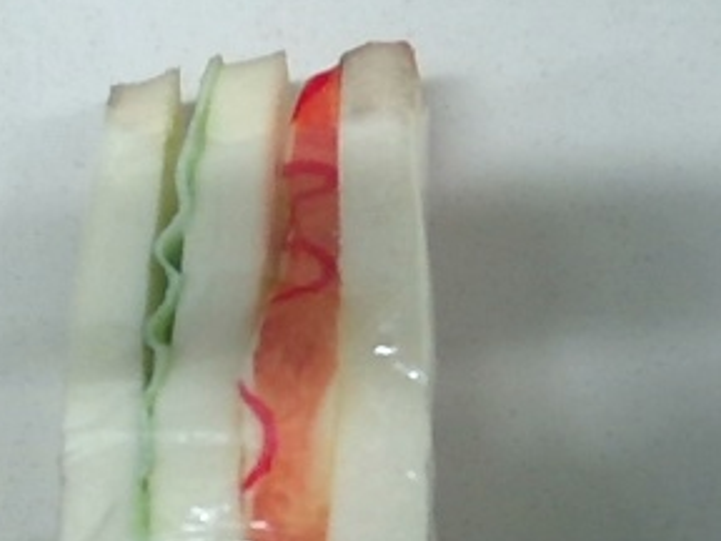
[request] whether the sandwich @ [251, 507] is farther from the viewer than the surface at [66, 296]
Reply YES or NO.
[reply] NO.
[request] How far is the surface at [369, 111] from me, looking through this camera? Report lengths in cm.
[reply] 13.3 cm.
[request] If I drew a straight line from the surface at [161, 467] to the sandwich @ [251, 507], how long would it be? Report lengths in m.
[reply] 0.012 m.
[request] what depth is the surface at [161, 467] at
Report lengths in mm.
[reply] 115 mm.
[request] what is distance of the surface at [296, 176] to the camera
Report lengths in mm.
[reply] 131 mm.
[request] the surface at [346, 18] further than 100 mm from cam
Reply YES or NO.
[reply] YES.
